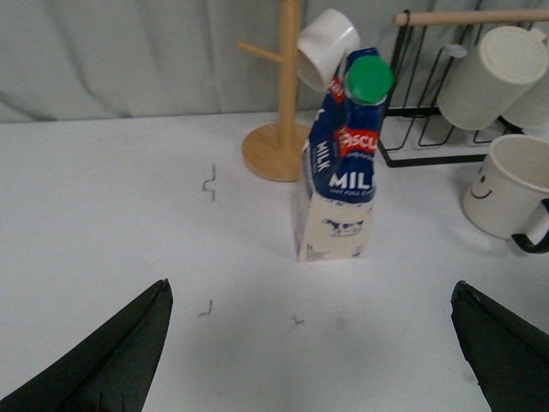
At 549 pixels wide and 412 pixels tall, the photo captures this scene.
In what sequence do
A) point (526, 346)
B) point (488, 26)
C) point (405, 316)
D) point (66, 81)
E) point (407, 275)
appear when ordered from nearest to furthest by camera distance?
point (526, 346) < point (405, 316) < point (407, 275) < point (488, 26) < point (66, 81)

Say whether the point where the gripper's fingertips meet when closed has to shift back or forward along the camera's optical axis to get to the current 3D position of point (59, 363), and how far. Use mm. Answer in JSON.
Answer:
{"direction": "back", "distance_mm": 35}

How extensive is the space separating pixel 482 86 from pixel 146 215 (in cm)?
41.5

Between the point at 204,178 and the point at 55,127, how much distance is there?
0.28 meters

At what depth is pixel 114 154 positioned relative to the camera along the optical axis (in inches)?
19.56

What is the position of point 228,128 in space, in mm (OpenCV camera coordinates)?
(-72, -130, 541)

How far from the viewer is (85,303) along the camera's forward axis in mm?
335

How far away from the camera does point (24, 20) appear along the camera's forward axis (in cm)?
40.6

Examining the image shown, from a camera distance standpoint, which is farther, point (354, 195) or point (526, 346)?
point (354, 195)

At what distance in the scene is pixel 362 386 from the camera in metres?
0.29

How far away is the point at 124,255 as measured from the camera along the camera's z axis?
0.38 meters

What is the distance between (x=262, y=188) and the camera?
0.45 m

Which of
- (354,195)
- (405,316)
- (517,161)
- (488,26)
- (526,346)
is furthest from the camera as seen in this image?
(488,26)

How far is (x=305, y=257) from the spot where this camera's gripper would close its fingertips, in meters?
0.26

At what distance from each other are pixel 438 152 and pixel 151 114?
0.45 m

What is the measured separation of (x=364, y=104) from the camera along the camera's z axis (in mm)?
234

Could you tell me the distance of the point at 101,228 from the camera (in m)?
0.40

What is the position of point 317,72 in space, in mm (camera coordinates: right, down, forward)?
(50, -160, 394)

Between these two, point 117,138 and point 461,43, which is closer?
point 461,43

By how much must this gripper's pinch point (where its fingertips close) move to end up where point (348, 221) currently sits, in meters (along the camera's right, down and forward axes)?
(0.057, -0.013, 0.201)

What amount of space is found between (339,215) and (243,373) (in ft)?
0.52

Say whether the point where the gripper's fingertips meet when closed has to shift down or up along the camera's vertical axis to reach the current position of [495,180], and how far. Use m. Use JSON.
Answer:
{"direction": "up", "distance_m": 0.053}

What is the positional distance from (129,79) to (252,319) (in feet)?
1.26

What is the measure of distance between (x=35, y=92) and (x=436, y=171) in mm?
586

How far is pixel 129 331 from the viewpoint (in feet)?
0.25

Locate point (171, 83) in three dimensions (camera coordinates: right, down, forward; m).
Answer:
(-0.150, -0.187, 0.501)

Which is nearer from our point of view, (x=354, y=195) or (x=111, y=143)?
(x=354, y=195)
